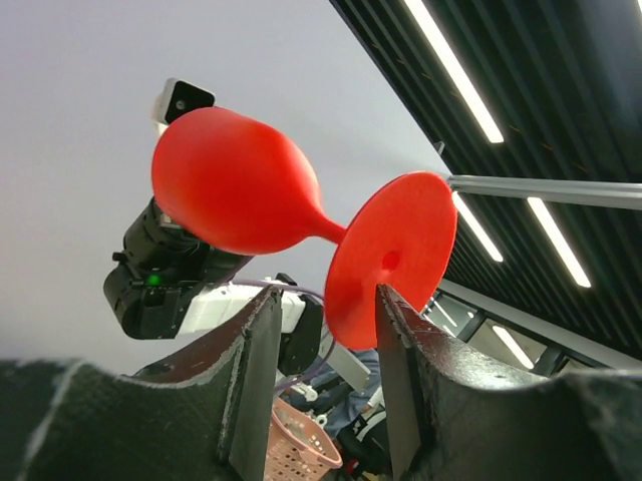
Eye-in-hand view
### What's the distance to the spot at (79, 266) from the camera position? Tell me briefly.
The range from the camera to the spot at (79, 266) is 28.8 inches.

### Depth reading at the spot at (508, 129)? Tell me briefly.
From the viewpoint of this photo, the spot at (508, 129) is 101.4 inches away.

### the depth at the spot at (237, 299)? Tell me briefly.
The spot at (237, 299) sits 18.2 inches from the camera.

